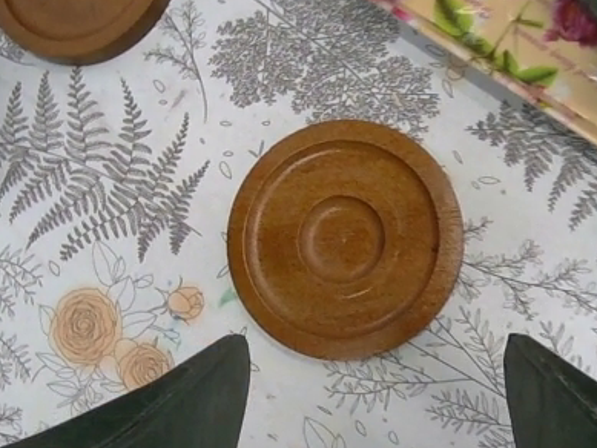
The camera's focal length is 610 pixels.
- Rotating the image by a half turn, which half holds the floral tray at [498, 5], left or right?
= left
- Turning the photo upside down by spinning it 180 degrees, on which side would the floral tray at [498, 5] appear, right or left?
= left
